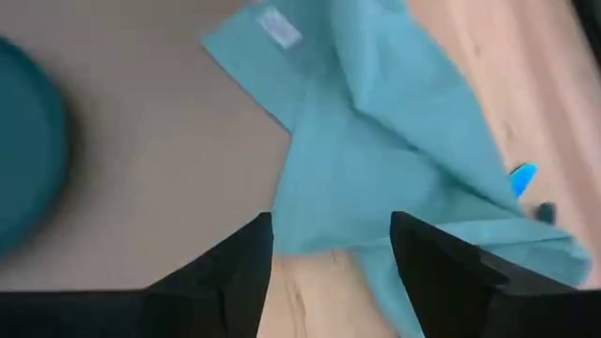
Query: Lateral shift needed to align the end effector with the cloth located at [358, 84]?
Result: 3.7 cm to the right.
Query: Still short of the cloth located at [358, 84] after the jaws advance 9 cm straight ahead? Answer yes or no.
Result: Yes.
